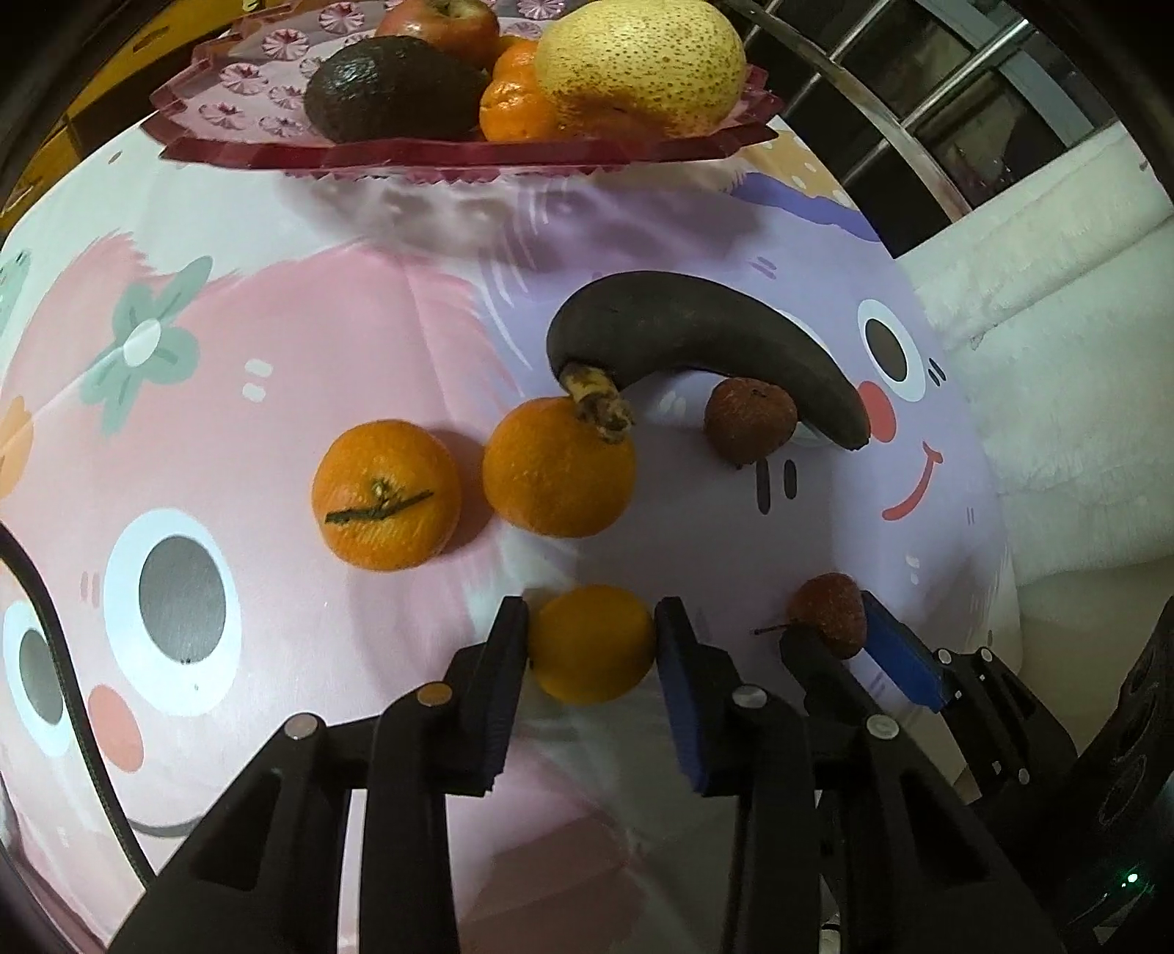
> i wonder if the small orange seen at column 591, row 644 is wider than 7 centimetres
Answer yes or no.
no
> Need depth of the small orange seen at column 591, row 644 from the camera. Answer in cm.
10.6 centimetres
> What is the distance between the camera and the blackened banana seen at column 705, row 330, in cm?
13.4 centimetres
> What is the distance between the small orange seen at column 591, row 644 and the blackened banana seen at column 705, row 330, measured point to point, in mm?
100 millimetres
